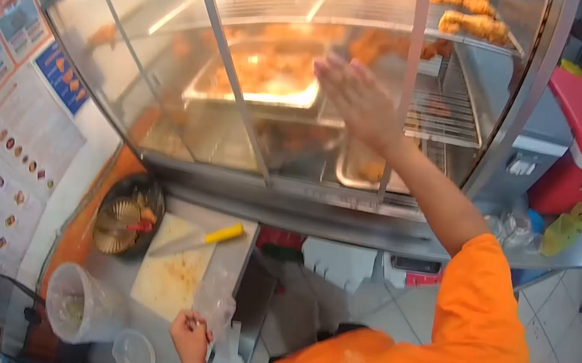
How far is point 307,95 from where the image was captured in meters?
0.503

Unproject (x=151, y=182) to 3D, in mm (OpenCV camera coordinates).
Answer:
(-540, 10, 916)

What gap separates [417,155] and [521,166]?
1.499 feet

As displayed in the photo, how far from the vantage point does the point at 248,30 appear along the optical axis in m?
0.703

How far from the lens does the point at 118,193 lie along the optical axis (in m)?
0.936

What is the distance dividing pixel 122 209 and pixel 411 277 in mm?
1416

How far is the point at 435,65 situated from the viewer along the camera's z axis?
0.790 meters

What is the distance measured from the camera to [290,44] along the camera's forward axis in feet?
2.113

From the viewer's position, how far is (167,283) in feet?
2.455

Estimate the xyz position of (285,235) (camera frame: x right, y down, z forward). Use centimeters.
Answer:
(-3.0, 30.1, 145.6)

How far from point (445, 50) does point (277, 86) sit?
19.60 inches

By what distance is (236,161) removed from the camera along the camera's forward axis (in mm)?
782

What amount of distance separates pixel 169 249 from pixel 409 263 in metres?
1.165

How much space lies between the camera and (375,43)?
58.7 centimetres

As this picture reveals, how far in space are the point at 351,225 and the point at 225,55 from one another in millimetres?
778

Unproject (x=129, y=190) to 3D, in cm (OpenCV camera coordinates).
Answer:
(-65.4, 4.5, 92.7)

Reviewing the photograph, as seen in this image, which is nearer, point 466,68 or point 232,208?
point 466,68

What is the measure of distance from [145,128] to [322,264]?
0.991 metres

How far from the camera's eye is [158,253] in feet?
2.667
